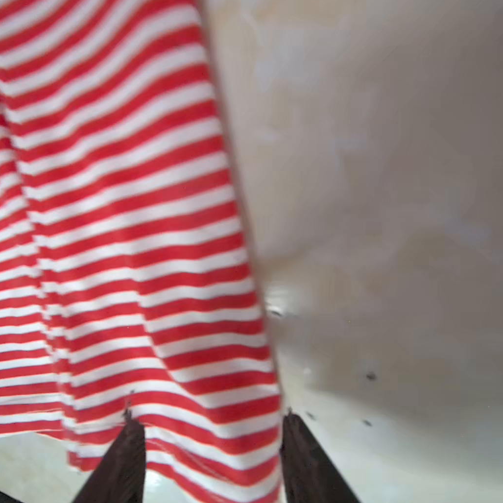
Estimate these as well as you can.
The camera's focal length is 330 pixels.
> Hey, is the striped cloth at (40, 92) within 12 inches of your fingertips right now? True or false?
True
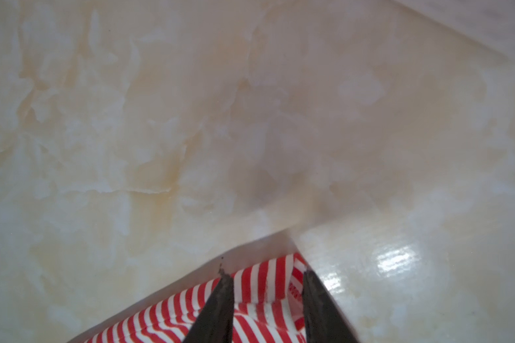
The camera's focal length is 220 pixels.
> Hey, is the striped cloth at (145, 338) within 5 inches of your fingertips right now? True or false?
True
